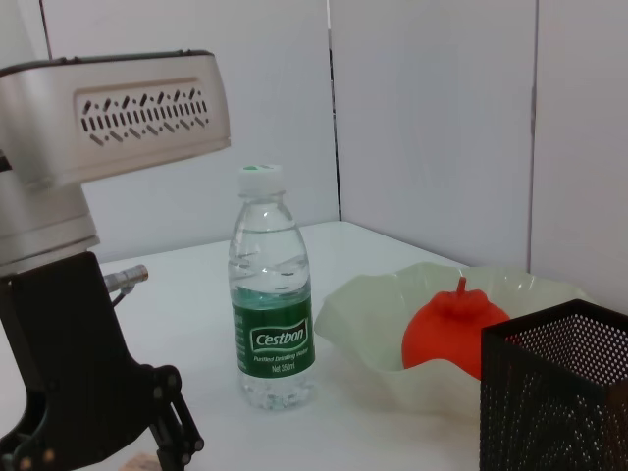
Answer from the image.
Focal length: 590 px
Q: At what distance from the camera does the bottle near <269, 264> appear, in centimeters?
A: 41.6 centimeters.
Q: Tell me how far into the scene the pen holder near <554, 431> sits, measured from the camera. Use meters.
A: 0.269 meters.
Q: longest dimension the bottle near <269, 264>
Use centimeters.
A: 17.9 centimeters.
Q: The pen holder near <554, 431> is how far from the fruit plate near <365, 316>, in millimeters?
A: 262 millimeters.
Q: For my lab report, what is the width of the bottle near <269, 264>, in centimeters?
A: 5.7 centimeters.
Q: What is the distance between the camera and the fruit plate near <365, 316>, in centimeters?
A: 52.2 centimeters.
